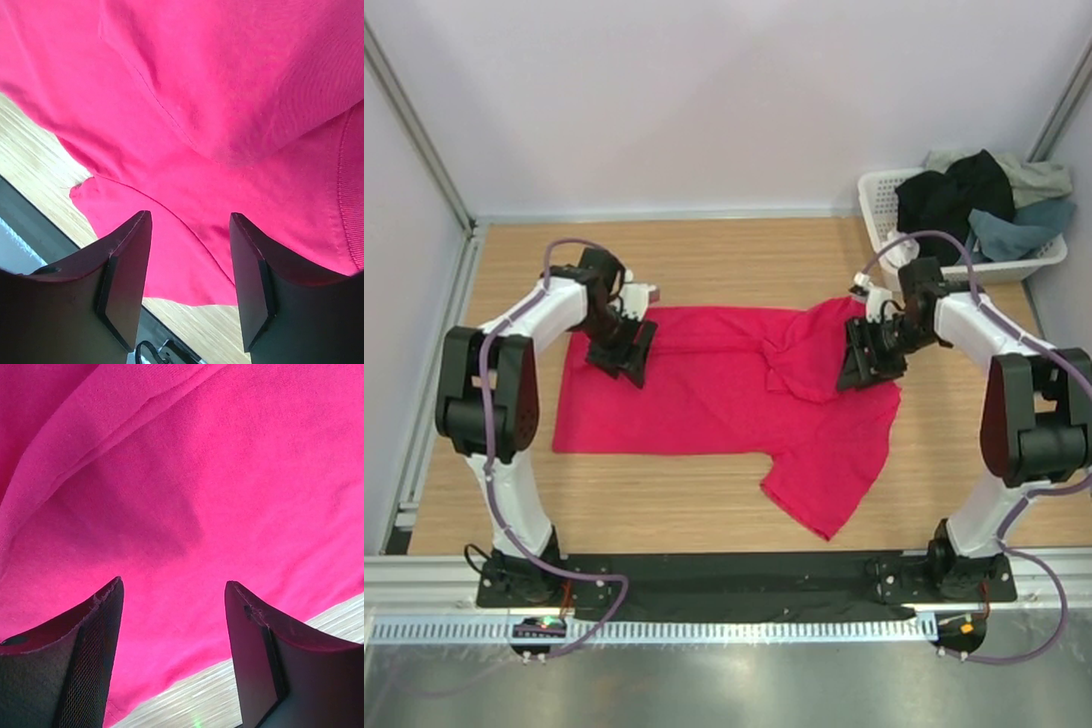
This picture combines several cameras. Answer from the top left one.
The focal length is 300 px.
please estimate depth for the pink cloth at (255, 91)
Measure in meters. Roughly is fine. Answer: I'd say 0.16 meters.
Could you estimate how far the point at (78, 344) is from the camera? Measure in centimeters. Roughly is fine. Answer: It's roughly 7 centimeters from the lens.
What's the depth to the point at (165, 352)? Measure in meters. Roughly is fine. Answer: 0.37 meters from the camera.
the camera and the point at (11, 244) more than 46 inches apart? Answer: No.
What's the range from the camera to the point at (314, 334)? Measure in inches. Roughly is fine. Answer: Somewhere near 2 inches.
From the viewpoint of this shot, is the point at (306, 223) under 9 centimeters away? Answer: No.
